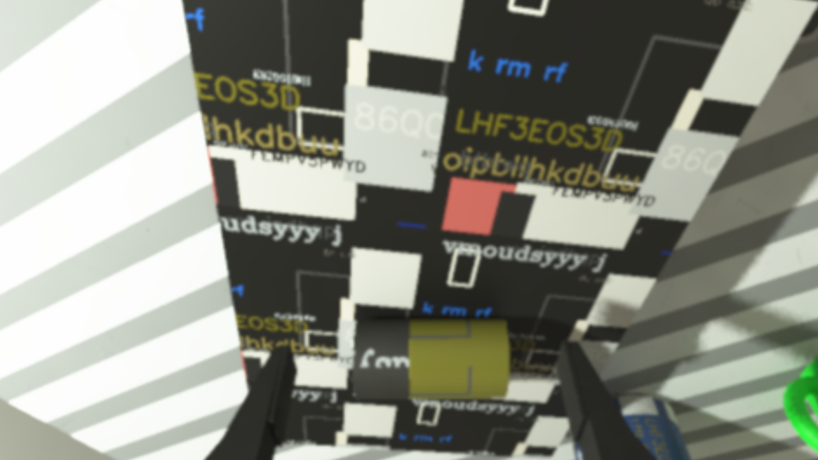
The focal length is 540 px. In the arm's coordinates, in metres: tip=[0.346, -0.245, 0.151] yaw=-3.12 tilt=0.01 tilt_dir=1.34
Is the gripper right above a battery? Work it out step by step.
Battery: pixel (430, 359)
Going straight down, the gripper lands at: (425, 214)
Gap right in the picture ~ 0.001 m
Gap up in the picture ~ -0.047 m
Picture right, in the arm's axes = (cos(yaw), sin(yaw)) = (cos(-3.12), sin(-3.12)) = (-1.000, -0.022)
Picture up, in the arm's axes = (-sin(yaw), cos(yaw)) = (0.022, -1.000)
Move = gap right * picture right + gap up * picture up = 0.001 * (-1.000, -0.022) + (-0.047) * (0.022, -1.000) = (-0.002, 0.047) m
New position = tip + move = (0.346, -0.245) + (-0.002, 0.047) = (0.344, -0.198) m
Distance to move = sqrt((-0.002)**2 + 0.047**2) = 0.047 m
Lined up (within 0.02 m)? 0.047 >= 0.02, so no
